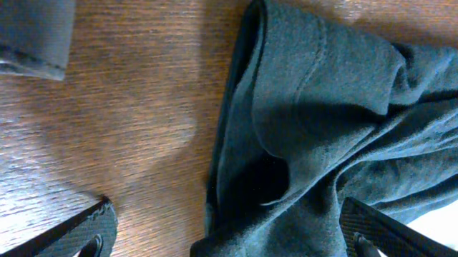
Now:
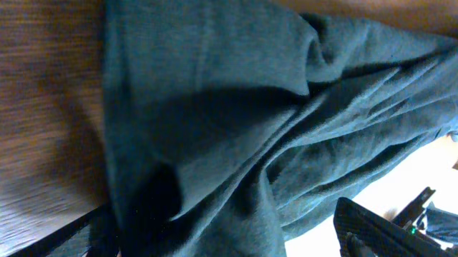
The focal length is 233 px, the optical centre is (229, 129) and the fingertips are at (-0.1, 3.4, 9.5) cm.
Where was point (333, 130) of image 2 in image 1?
[403, 150]
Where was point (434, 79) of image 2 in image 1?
out of view
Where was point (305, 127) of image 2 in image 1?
[380, 143]
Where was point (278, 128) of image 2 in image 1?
[358, 142]
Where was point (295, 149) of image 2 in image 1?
[362, 164]
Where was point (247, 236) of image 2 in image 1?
[318, 233]
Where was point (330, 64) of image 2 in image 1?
[413, 89]
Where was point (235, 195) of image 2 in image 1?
[309, 195]
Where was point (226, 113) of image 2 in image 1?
[317, 122]
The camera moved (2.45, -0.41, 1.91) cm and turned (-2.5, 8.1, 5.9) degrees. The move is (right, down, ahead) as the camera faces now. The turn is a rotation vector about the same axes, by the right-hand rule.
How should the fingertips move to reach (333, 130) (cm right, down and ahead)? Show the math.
In image 1: (403, 150)
Lens distortion: small, but the point shifts too little to triangulate reliably
Depth by eye ≈ 12.5 cm
Right of the camera = (x - centre x) × depth / focal length = (333 - 229) × 12.5 / 233 = 5.6 cm
Down from the camera = (y - centre y) × depth / focal length = (130 - 129) × 12.5 / 233 = 0.1 cm
Offset = (right, down, depth) - fingertips = (5.6, 0.1, 12.5) - (-0.1, 3.4, 9.5) = (5.7, -3.3, 3.0) cm
Between the fingers? no
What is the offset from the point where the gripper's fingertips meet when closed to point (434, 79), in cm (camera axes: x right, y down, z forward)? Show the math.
In image 1: out of view, so can't triangulate
Depth by eye ≈ 16.7 cm
Right of the camera ≈ 14.9 cm
Down from the camera ≈ -3.6 cm
Offset = (right, down, depth) - fingertips = (14.9, -3.6, 16.7) - (-0.1, 3.4, 9.5) = (15.0, -7.0, 7.2) cm
Between the fingers? no
